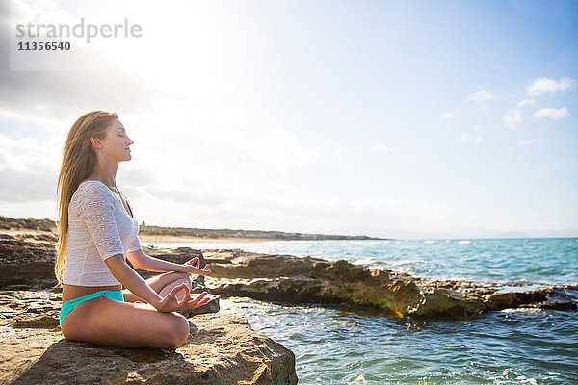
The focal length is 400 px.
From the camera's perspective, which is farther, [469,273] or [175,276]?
[469,273]

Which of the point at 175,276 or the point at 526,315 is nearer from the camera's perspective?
the point at 175,276

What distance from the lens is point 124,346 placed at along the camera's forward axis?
306 cm

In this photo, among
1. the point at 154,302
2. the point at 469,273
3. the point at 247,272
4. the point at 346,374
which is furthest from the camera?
the point at 469,273

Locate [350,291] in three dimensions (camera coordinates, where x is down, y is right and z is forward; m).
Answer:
(2.64, 1.64, 10.70)

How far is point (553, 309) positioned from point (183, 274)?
1115 centimetres

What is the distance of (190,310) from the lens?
5.52 metres

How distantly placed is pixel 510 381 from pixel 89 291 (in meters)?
5.93

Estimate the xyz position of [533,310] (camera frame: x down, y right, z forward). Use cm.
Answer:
(317, 655, 1073)

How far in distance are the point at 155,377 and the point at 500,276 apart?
816 inches

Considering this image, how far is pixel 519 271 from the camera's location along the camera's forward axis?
22.0 meters

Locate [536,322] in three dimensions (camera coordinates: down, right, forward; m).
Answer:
(3.12, 5.90, 9.55)

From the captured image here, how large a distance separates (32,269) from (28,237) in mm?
4409

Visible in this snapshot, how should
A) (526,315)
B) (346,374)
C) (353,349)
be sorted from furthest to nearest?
(526,315)
(353,349)
(346,374)

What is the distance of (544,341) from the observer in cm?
809

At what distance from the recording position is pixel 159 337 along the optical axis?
9.81 ft

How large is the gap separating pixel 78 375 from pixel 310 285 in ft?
28.3

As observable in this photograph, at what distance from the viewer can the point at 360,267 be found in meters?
11.2

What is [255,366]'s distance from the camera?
325cm

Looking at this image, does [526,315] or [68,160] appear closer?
[68,160]

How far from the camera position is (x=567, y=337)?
8.40 meters

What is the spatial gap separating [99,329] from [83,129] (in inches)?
62.5

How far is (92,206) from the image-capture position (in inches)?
117
